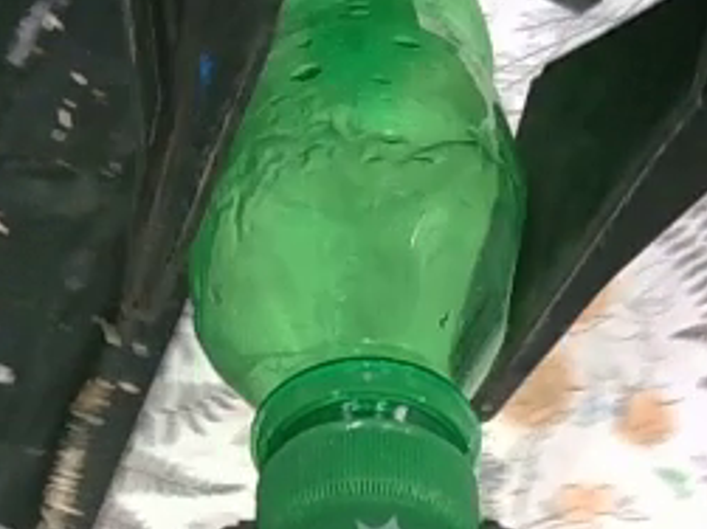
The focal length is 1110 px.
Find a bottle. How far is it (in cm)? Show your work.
Location: (364, 218)
Edge pixels: (189, 266), (505, 309)
Size in pixels = √((505 − 189)² + (309 − 266)²) = 319 px
True size ≈ 5.2 cm
Depth = focal length × true size ÷ size in pixels = 1110 × 5.2 ÷ 319 = 18.1 cm
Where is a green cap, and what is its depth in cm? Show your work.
Location: (364, 443)
Edge pixels: (256, 497), (476, 490)
Size in pixels = √((476 − 256)² + (497 − 490)²) = 220 px
True size ≈ 2.8 cm
Depth = focal length × true size ÷ size in pixels = 1110 × 2.8 ÷ 220 = 14.1 cm
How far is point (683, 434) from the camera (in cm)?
36.7
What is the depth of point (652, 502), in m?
0.358
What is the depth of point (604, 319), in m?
0.378
